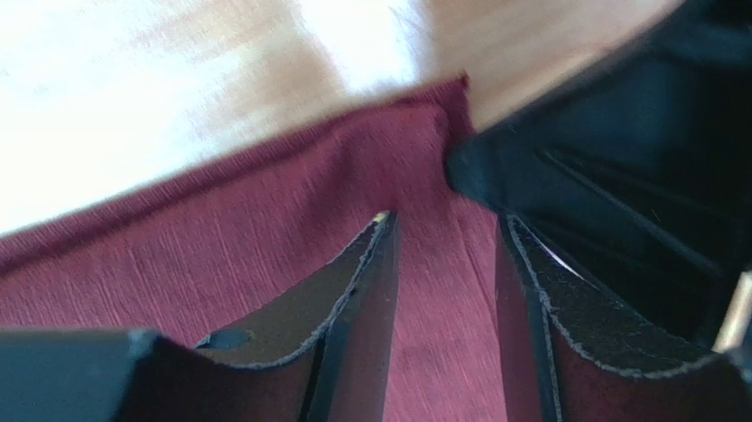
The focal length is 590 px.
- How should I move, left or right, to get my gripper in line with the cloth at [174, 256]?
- left
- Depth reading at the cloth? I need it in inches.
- 6.1 inches
